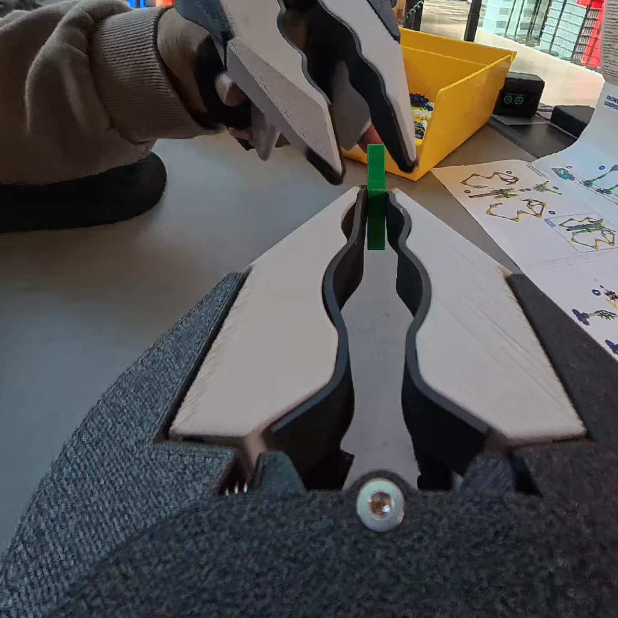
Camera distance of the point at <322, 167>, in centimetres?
14.0 cm
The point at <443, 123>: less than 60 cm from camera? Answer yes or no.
yes
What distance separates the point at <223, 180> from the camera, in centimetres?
42.2 cm
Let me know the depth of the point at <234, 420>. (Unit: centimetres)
7.3 cm
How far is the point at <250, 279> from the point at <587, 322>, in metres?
0.279 m
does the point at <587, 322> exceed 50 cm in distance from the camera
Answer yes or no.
no
